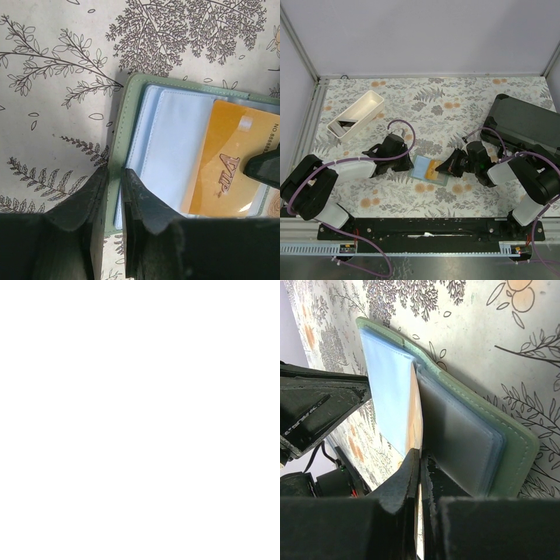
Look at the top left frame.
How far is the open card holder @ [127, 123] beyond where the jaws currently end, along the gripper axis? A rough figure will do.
Still 2 cm.

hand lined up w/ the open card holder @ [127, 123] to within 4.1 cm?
yep

